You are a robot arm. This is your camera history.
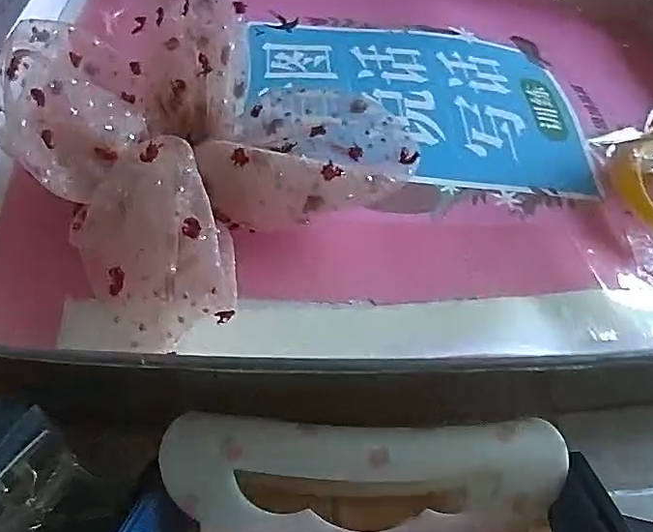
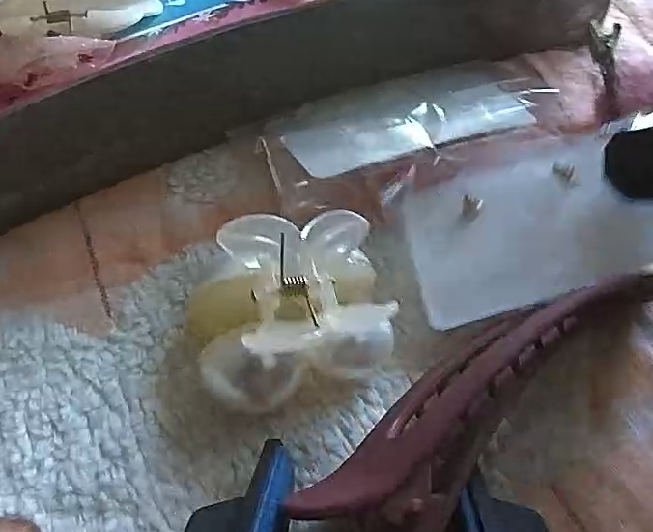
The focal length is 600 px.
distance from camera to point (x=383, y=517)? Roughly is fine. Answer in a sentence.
It's 10 cm away.
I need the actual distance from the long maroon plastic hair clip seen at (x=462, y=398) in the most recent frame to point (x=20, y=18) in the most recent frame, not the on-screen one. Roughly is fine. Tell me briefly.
Around 18 cm, point to point.
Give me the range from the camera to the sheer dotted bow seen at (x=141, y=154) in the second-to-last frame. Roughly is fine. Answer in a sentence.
I'd estimate 12 cm.
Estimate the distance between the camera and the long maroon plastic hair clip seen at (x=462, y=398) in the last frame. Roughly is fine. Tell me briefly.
Around 11 cm.
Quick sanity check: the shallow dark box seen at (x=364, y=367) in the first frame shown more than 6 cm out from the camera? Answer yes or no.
Yes
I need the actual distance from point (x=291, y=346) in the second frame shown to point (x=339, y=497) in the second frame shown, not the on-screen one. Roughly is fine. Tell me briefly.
Just about 3 cm.
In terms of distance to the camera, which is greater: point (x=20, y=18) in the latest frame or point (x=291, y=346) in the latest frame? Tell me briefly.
Probably point (x=20, y=18) in the latest frame.
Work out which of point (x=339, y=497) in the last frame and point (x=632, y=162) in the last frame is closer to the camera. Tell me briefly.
Point (x=339, y=497) in the last frame, I think.
